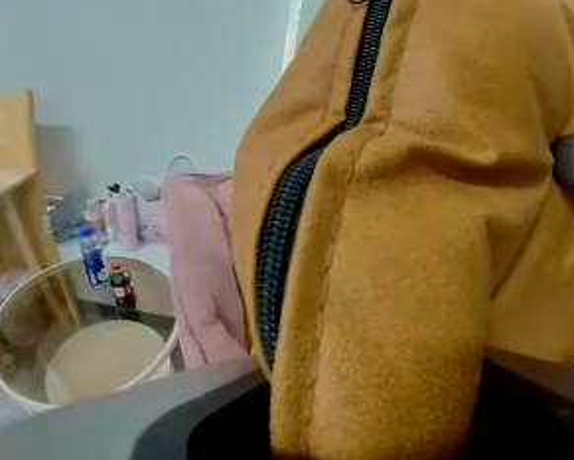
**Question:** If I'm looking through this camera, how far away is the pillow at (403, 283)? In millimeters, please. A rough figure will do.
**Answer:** 76

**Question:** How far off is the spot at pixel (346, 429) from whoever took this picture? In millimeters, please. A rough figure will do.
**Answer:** 70

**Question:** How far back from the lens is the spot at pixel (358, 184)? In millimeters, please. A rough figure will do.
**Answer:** 81

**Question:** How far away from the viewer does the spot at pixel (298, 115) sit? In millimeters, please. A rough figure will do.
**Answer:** 107

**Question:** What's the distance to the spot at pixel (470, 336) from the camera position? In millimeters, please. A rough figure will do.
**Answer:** 72

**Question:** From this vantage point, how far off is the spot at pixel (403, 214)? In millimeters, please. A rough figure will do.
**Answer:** 80

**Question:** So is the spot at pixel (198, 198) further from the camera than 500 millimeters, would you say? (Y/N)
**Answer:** Y

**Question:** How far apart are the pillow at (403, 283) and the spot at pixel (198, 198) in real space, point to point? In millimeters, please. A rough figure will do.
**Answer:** 670

